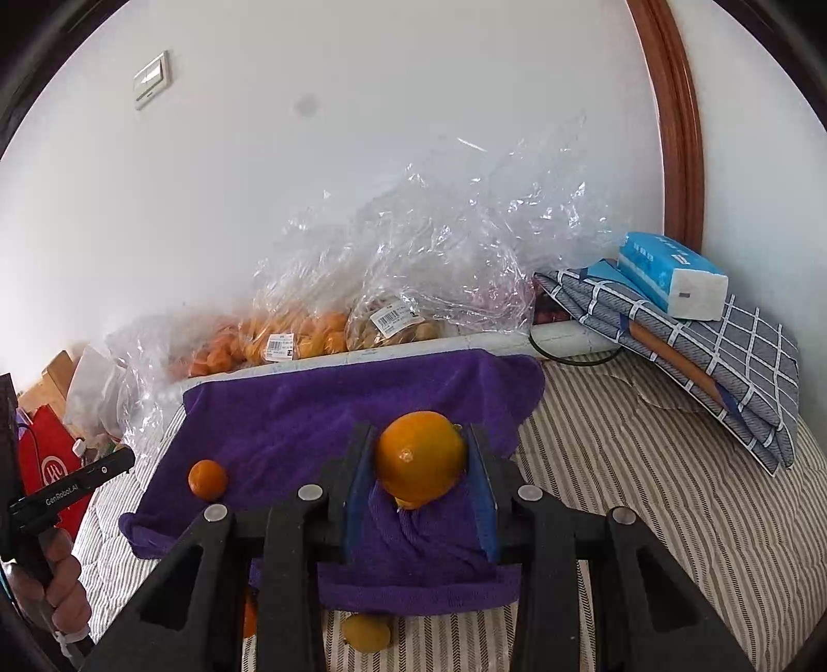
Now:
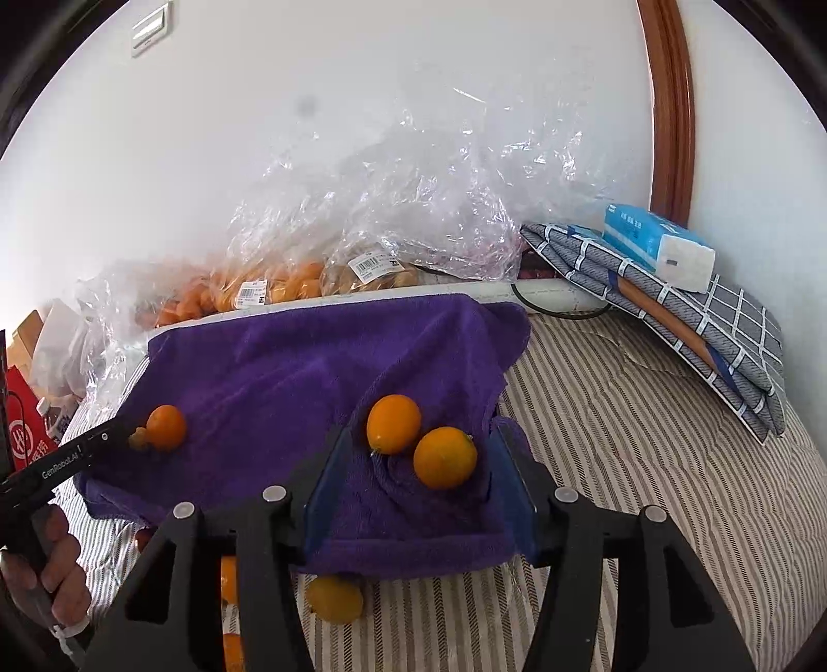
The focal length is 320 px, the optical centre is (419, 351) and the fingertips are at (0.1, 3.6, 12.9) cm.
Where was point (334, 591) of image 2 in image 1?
[365, 627]
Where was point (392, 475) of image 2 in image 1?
[416, 527]
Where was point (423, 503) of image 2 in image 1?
[442, 552]
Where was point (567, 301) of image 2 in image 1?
[581, 345]
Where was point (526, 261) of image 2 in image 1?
[541, 305]
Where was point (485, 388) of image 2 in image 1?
[500, 437]
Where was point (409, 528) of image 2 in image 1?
[430, 572]
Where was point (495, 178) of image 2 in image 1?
[504, 231]
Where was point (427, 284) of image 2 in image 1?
[447, 336]
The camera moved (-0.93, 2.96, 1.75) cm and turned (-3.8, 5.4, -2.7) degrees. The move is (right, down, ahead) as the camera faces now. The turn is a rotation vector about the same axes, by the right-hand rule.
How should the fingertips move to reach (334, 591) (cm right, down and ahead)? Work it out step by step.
Match in image 1: (365, 627)
Lens distortion: too large to triangulate
Depth by eye ≈ 11.5 cm
Right of the camera ≈ -4.0 cm
Down from the camera ≈ 11.3 cm
Offset = (right, down, depth) - fingertips = (-4.0, 11.3, 11.5) - (0.1, 3.6, 12.9) = (-4.1, 7.7, -1.4) cm
If I closed now, would that point be between the fingertips? no
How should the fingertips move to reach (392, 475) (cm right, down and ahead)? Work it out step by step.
Match in image 1: (416, 527)
Lens distortion: too large to triangulate
Depth by eye ≈ 17.4 cm
Right of the camera ≈ -1.5 cm
Down from the camera ≈ 7.1 cm
Offset = (right, down, depth) - fingertips = (-1.5, 7.1, 17.4) - (0.1, 3.6, 12.9) = (-1.6, 3.5, 4.5) cm
If I closed now, would that point be between the fingertips? no
